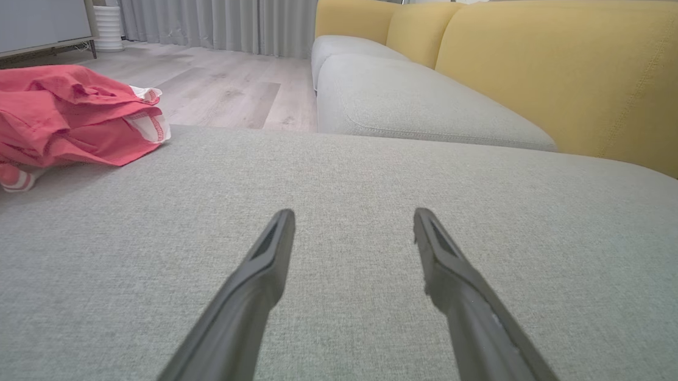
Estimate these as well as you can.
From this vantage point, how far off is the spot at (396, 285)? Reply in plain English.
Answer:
The spot at (396, 285) is at a depth of 19.9 cm.
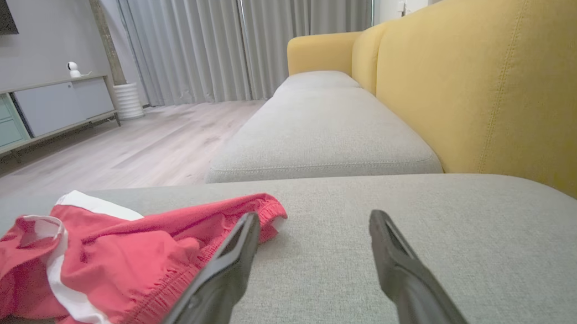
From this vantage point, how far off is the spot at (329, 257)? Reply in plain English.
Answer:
The spot at (329, 257) is at a depth of 24.3 cm.
